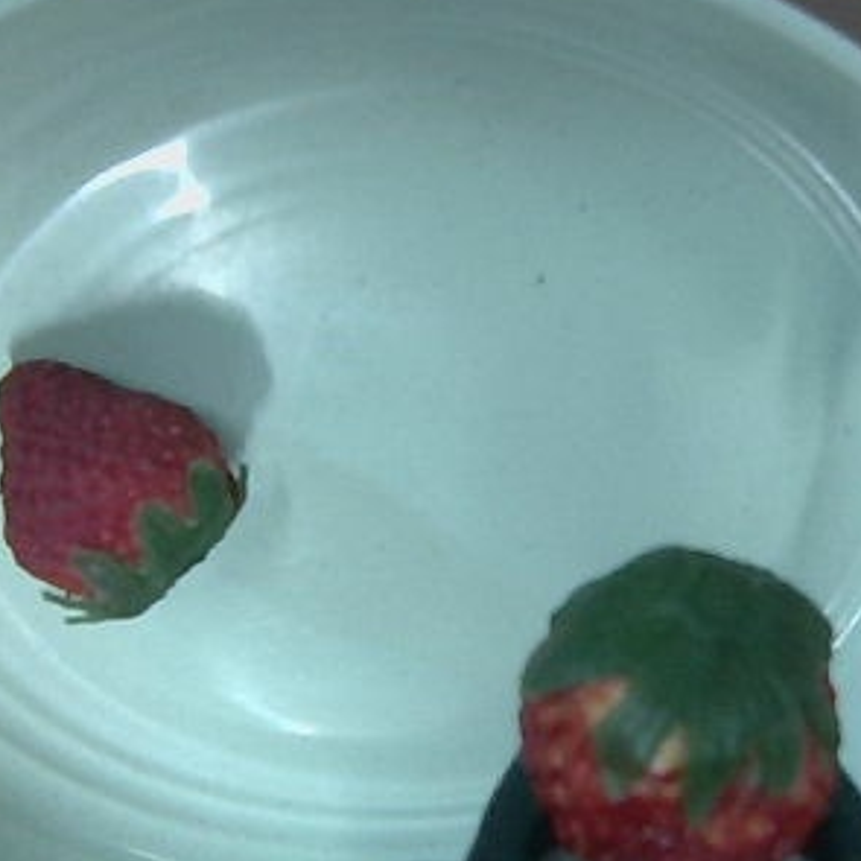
Set the gripper width for the red strawberry at x=118, y=485: how wide is it?
(A) 36 millimetres
(B) 50 millimetres
(A) 36 millimetres
